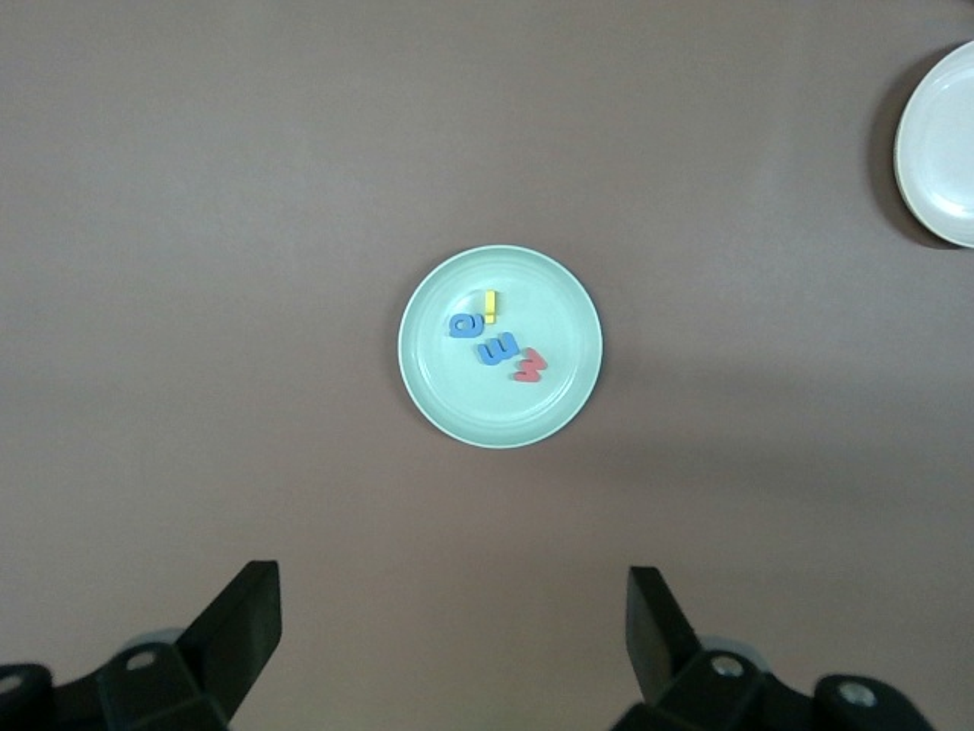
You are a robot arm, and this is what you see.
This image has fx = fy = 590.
distance, fingertips to the round pale mint-green plate at pixel (475, 399): 441 millimeters.
